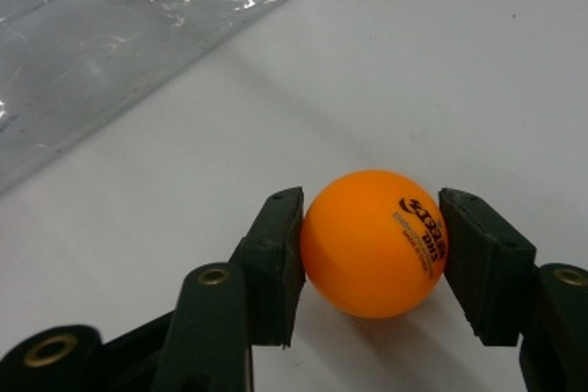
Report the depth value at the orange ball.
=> 70 mm
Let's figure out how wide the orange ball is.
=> 31 mm
